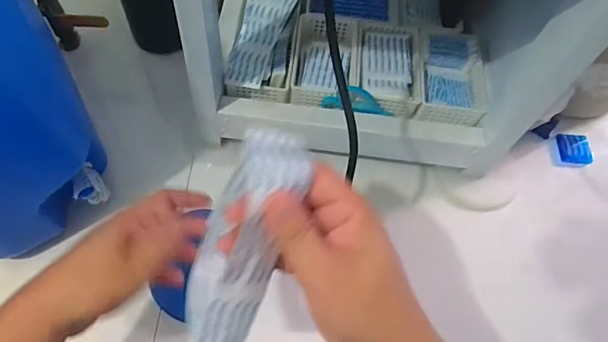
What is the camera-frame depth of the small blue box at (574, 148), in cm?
58.4
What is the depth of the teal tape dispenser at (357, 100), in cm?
51.7
